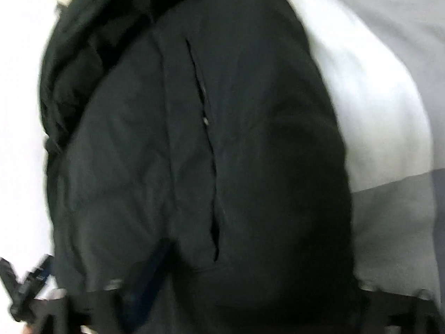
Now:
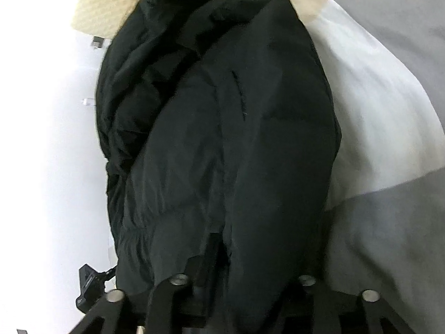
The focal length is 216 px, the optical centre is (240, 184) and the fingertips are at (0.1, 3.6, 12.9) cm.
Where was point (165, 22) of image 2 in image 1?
out of view
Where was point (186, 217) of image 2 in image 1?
[118, 205]
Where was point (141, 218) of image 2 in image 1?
[74, 203]
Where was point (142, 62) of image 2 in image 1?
[90, 25]
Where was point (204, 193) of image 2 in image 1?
[140, 177]
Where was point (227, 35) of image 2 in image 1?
[187, 1]
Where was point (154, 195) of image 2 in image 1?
[86, 177]
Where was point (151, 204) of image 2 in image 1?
[82, 187]
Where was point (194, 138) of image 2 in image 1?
[133, 113]
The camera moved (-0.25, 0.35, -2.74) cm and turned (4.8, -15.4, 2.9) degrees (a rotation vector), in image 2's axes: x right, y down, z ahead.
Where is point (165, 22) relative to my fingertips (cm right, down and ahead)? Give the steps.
Same point in image 1: out of view, so can't triangulate
Depth ≈ 19.0 cm
Right of the camera ≈ -8.8 cm
Down from the camera ≈ -19.1 cm
From the fingertips = (right, down, depth) − fingertips = (-8.8, -19.1, 19.0) − (0.1, 3.6, 12.9) = (-8.9, -22.7, 6.1) cm
Between the fingers? no
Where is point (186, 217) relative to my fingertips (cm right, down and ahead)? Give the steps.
Same point in image 1: (118, 205)
Lens distortion: too large to triangulate
Depth ≈ 19.3 cm
Right of the camera ≈ -5.0 cm
Down from the camera ≈ 3.1 cm
From the fingertips = (right, down, depth) − fingertips = (-5.0, 3.1, 19.3) − (0.1, 3.6, 12.9) = (-5.1, -0.5, 6.4) cm
Between the fingers? no
